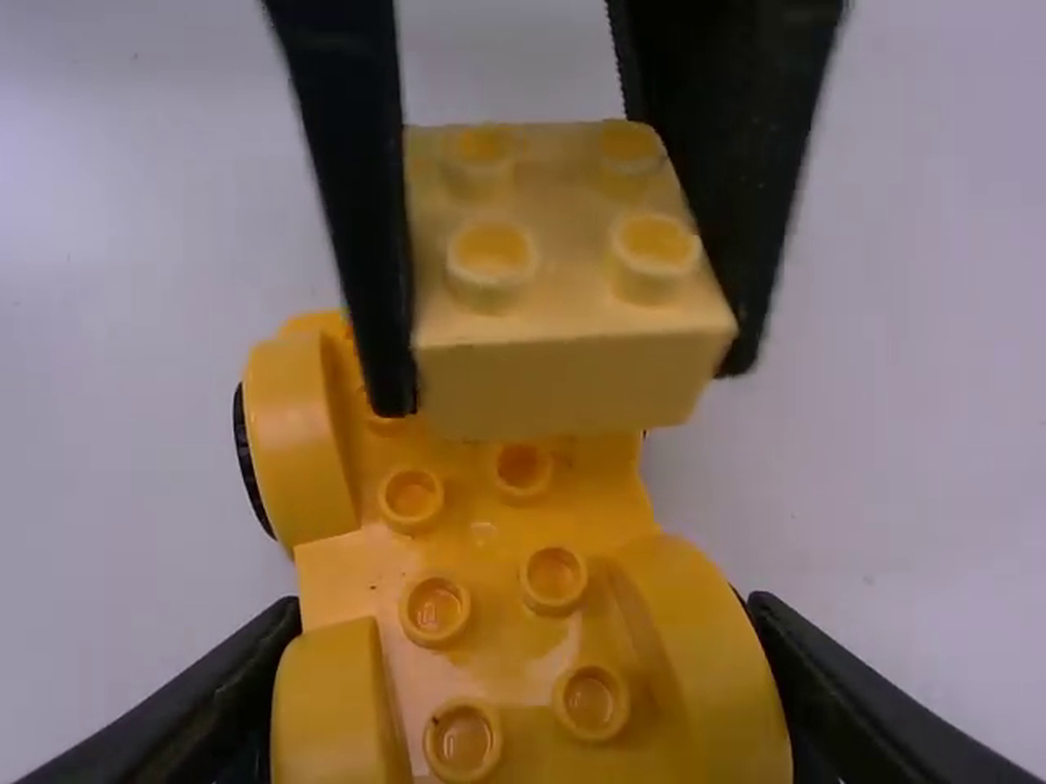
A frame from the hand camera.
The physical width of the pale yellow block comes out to 3.0 centimetres.
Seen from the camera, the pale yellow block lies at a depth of 6.3 centimetres.
